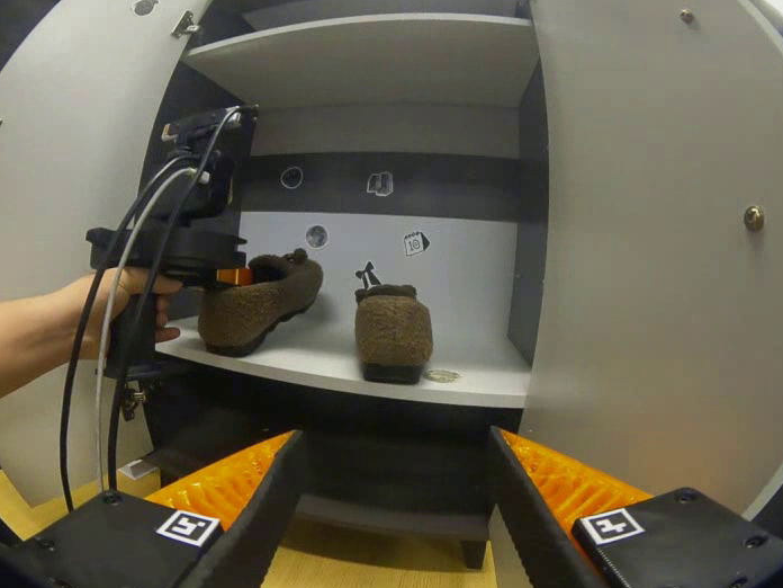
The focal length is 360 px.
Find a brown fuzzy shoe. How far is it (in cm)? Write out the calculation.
Location: (392, 315)
Endpoints: (356, 334), (431, 334)
Size in the image = 431 - 356 = 75 px
Real size ≈ 7.0 cm
Distance from the camera = focal length * real size / size in the image = 360 * 7.0 / 75 = 33.6 cm
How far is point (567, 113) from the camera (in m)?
0.23
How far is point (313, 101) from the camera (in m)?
0.56
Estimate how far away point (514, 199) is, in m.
0.54
